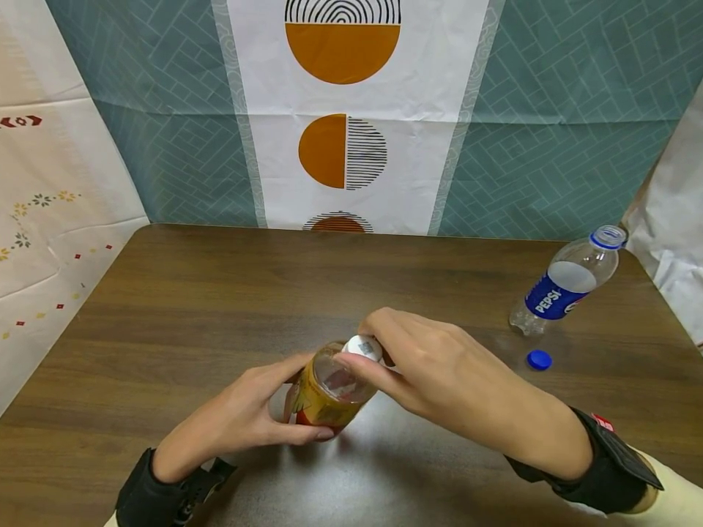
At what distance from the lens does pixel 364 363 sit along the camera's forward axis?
255 millimetres

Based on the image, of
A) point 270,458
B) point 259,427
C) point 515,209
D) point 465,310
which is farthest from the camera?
point 515,209

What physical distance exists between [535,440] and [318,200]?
0.546 m

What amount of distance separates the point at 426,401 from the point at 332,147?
0.488 m

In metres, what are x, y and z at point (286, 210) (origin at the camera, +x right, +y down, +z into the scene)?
(-0.131, -0.119, 0.688)

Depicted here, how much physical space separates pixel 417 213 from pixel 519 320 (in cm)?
27.5

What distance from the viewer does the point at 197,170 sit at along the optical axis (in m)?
0.622

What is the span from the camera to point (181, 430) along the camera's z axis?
0.309 metres

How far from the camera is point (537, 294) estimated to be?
493 millimetres

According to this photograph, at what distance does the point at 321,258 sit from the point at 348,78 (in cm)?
33.8

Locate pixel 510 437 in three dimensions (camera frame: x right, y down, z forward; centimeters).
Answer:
(10.0, 12.1, 22.2)

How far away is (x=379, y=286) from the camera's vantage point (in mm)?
626

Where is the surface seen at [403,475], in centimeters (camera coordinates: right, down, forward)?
(6.3, 29.0, 42.8)

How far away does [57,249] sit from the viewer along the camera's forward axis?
0.678m

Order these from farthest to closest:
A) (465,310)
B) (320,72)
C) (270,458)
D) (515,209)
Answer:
(515,209)
(465,310)
(320,72)
(270,458)

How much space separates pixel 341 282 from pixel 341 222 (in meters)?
0.152

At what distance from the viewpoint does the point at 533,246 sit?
702 mm

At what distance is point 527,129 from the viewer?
558mm

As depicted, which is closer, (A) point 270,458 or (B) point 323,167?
(A) point 270,458

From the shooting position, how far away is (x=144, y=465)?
0.301 m

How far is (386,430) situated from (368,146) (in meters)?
0.482

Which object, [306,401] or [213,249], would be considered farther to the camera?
[213,249]

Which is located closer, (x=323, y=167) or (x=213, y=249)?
(x=323, y=167)
